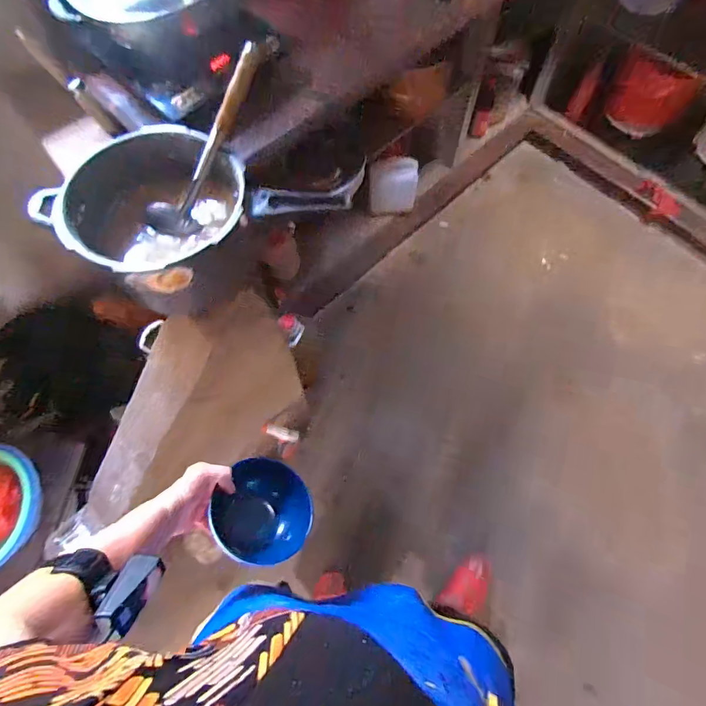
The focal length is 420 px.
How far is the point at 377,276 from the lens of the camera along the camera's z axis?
168.6 centimetres

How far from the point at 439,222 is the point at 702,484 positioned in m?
1.254

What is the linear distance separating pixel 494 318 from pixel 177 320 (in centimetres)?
135.0

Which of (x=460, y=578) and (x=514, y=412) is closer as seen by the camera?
(x=460, y=578)

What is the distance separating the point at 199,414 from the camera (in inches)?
32.04

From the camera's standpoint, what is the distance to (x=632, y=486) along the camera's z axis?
4.645 feet

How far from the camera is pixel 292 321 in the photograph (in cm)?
114.7

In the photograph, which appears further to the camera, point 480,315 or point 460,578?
point 480,315

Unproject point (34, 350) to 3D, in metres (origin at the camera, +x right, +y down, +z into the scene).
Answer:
(-1.115, -0.007, 1.469)

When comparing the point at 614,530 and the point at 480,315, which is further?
the point at 480,315

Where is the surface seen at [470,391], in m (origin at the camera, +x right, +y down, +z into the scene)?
(0.480, 0.158, 1.720)

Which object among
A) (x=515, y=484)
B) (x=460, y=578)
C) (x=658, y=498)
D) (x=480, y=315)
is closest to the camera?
(x=460, y=578)

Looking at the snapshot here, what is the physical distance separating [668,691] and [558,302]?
1.237 meters

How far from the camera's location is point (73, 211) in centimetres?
61.9

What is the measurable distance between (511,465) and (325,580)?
32.24 inches

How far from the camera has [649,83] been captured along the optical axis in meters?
1.531

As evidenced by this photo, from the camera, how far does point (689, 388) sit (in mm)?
1416

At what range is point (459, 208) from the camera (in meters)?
1.667

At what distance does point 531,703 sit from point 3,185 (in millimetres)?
2175

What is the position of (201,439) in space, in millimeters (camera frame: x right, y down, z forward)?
(-312, 177, 862)

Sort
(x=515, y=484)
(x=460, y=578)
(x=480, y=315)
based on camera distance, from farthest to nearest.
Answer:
1. (x=480, y=315)
2. (x=515, y=484)
3. (x=460, y=578)

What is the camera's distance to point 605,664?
124.5cm

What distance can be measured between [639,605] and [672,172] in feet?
5.054
